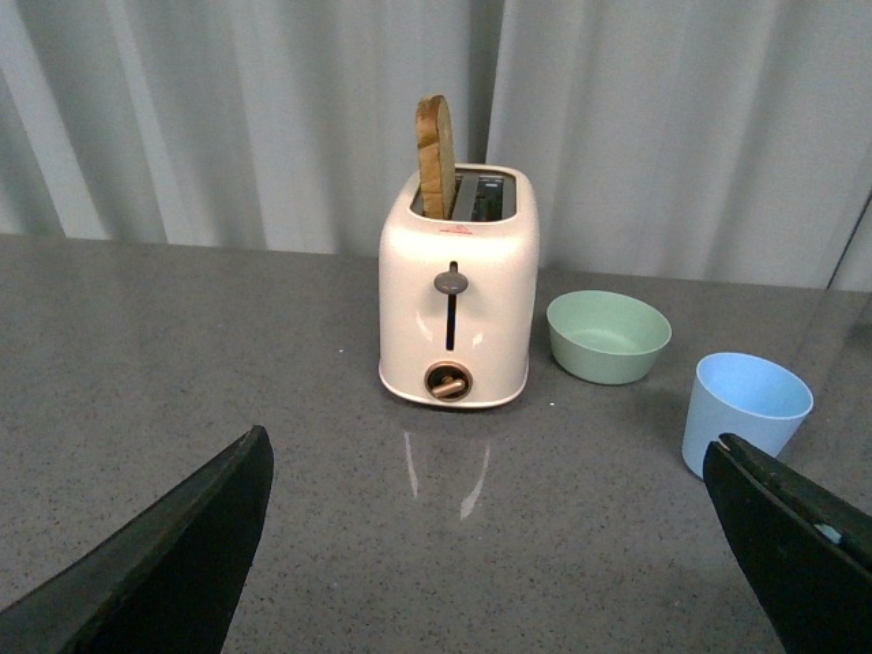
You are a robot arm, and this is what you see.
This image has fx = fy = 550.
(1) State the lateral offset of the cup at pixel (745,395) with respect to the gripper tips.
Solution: right by 0.241 m
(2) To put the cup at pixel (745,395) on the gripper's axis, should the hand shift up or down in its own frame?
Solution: down
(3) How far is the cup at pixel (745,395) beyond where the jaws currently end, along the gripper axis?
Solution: 0.274 m
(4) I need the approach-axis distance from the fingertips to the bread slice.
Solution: 0.391 m
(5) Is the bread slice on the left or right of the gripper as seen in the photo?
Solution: left
